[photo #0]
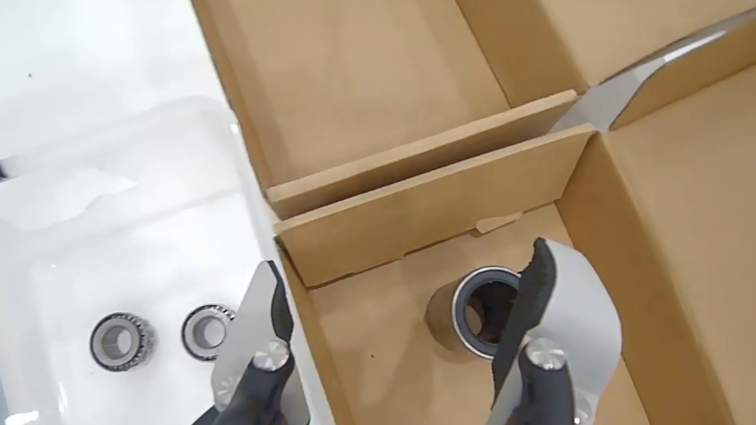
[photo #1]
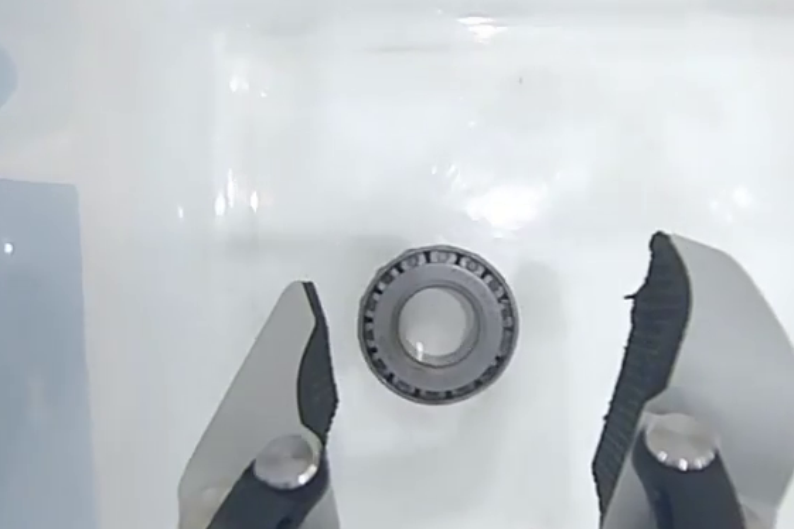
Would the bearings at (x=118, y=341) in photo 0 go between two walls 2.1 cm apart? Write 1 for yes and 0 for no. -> 0
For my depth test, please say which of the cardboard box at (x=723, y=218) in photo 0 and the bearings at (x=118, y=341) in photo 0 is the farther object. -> The bearings are further.
